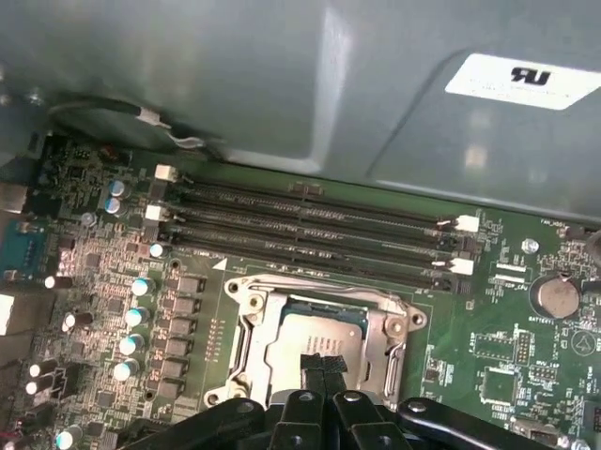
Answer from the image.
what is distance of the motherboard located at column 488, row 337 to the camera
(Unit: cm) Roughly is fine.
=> about 19 centimetres
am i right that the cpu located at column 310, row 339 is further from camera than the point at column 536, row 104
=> yep
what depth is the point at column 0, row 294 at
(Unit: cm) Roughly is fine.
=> about 16 centimetres
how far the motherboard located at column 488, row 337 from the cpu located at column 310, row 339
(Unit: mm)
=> about 93 millimetres
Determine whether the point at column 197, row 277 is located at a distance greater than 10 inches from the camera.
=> nope
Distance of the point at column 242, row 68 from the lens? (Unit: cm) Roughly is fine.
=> about 11 centimetres
